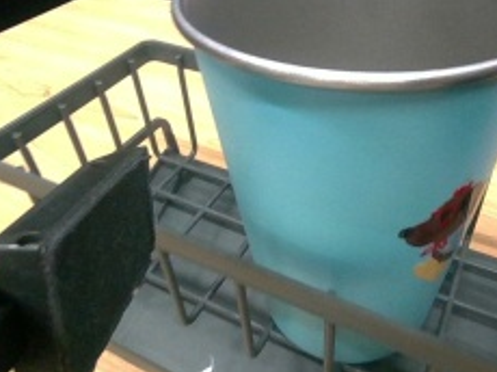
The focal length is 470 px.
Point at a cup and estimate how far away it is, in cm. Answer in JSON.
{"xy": [368, 130], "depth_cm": 8.3}
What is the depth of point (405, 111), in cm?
7.9
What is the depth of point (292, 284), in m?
0.112
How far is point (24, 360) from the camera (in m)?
0.066
